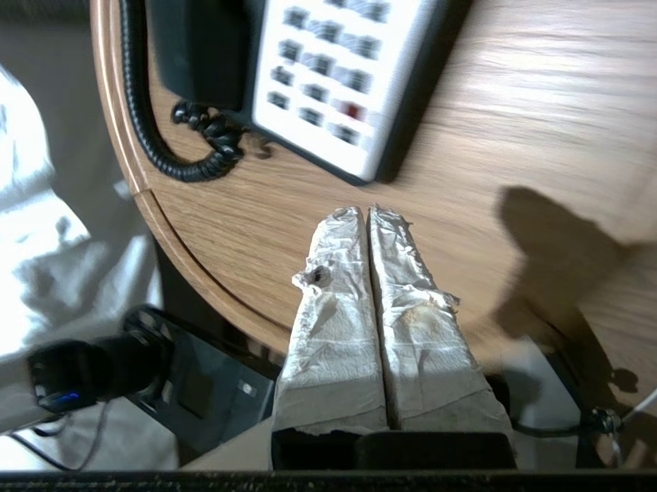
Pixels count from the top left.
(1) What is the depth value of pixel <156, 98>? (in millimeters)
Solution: Approx. 316 millimeters
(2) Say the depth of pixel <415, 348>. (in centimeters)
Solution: Approx. 8.1 centimeters
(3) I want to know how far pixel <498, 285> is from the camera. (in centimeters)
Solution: Approx. 21.3 centimeters
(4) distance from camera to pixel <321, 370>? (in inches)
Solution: Approx. 3.0 inches
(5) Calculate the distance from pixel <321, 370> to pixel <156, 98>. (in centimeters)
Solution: Approx. 29.8 centimeters
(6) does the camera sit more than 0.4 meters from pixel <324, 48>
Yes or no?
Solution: No
